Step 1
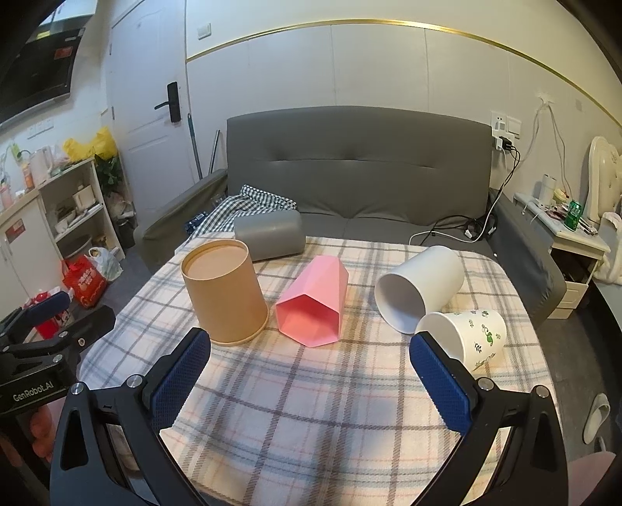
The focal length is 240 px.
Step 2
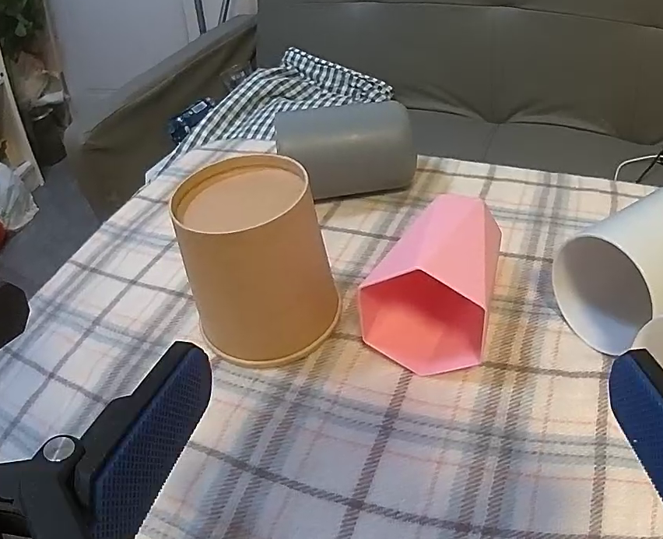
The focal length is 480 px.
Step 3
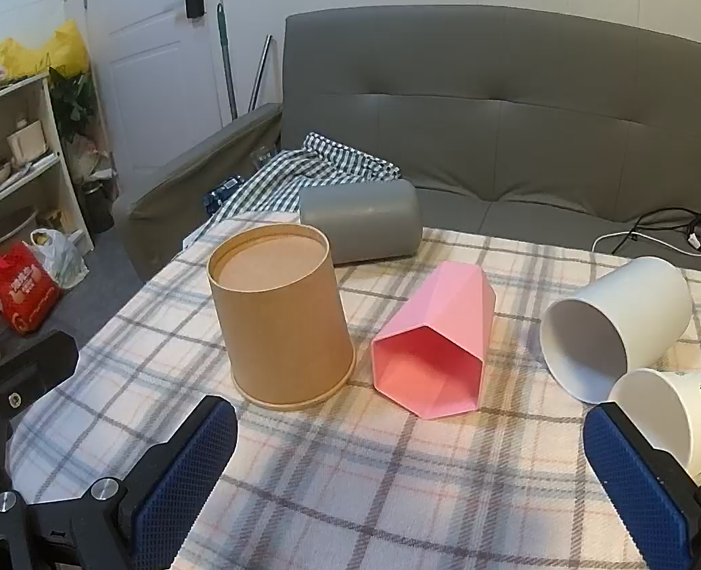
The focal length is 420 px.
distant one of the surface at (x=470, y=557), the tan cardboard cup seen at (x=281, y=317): the tan cardboard cup seen at (x=281, y=317)
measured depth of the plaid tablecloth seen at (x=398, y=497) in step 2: 7.7 inches
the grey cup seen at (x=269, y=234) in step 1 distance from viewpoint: 13.3 inches
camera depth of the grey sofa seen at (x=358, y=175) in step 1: 34.5 inches
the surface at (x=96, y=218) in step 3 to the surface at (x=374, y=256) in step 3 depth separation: 53.5 inches
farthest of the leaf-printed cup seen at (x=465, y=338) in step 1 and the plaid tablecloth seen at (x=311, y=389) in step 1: the plaid tablecloth
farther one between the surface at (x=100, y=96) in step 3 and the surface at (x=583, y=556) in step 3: the surface at (x=100, y=96) in step 3
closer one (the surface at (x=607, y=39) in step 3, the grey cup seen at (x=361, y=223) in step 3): the grey cup seen at (x=361, y=223) in step 3
